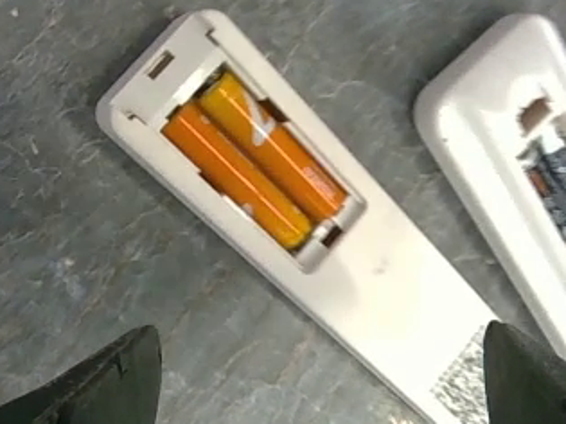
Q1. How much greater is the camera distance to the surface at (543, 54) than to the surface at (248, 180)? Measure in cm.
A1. 2.7

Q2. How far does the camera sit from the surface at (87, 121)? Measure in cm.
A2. 16.7

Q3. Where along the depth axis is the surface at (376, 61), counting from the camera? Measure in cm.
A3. 19.3

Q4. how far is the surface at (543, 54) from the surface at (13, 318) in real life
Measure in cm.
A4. 15.2

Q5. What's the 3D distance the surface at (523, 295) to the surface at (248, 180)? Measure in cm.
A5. 10.5

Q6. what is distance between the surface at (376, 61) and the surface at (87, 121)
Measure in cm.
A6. 7.8

